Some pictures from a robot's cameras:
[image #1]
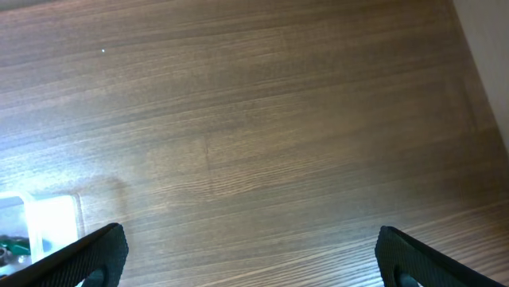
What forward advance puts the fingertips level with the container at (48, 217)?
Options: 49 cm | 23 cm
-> 23 cm
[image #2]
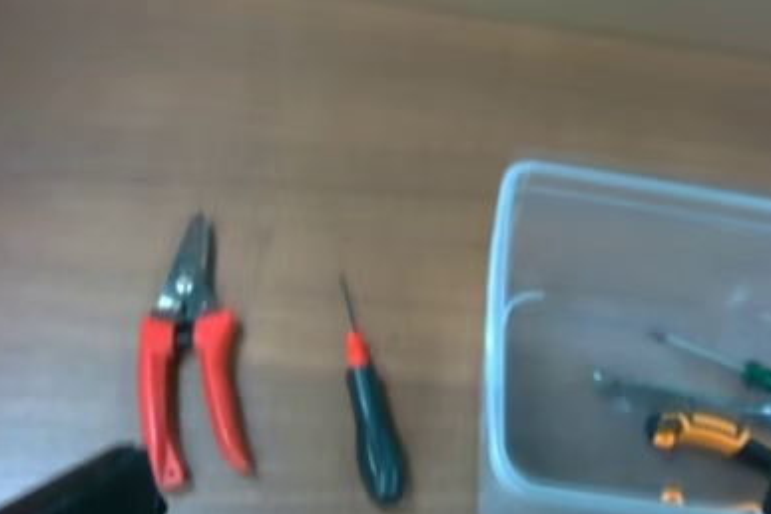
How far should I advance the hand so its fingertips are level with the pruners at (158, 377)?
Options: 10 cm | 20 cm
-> 20 cm
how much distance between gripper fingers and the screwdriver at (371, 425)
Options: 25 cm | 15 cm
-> 25 cm
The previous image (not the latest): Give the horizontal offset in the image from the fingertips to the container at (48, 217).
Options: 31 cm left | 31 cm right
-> 31 cm left
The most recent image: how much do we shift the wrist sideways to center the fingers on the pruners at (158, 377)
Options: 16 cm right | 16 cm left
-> 16 cm left
